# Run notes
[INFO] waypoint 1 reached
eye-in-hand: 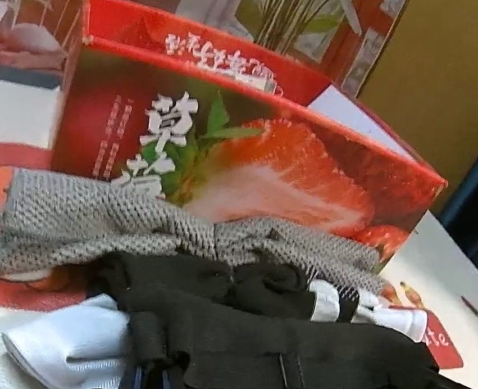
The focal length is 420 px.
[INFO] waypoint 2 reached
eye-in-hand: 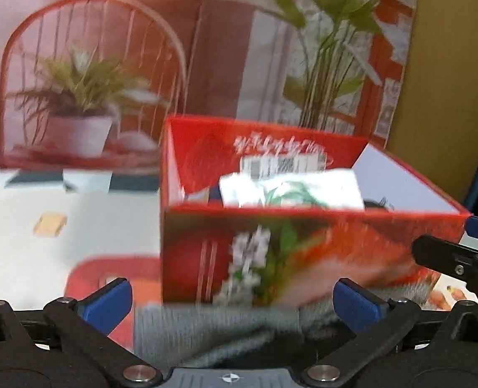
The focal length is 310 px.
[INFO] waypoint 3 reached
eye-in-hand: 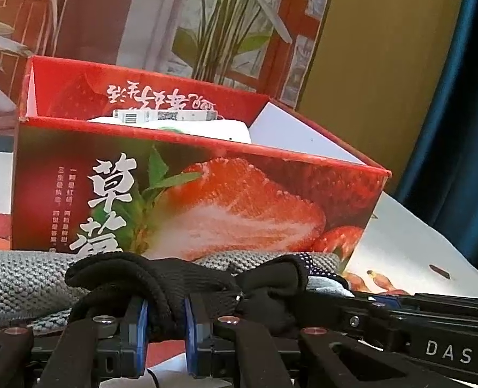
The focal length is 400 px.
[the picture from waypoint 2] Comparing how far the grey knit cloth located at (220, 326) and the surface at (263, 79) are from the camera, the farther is the surface at (263, 79).
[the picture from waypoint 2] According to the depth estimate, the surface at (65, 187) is 43 cm from the camera.
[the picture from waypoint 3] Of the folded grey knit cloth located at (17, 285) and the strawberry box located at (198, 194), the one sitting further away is the strawberry box.
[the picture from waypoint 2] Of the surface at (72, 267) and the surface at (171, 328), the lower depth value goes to the surface at (171, 328).
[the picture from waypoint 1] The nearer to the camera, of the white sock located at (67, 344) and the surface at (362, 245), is the white sock located at (67, 344).
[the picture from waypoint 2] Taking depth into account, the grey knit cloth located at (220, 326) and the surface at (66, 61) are 54 cm apart.
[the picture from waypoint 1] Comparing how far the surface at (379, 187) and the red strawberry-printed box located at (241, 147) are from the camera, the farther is the surface at (379, 187).
